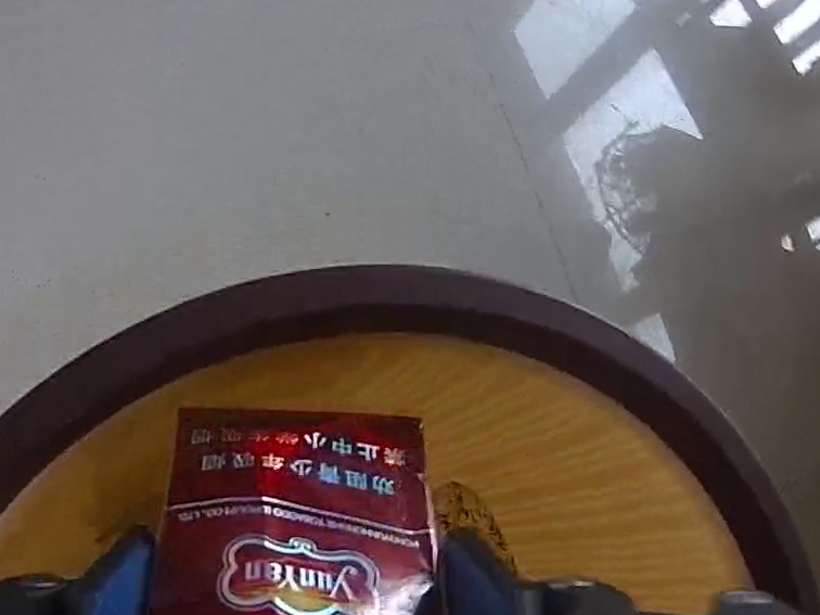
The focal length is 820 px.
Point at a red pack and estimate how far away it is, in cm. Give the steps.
Position in the image: (294, 577)
Endpoints: (153, 581), (437, 594)
Size in pixels = √((437 - 153)² + (594 - 581)²) = 284 px
True size ≈ 4.3 cm
Distance from the camera = focal length · true size / size in pixels = 820 · 4.3 / 284 = 12.4 cm
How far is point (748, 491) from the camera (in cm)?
20.2
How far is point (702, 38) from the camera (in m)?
0.995
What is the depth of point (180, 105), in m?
0.770
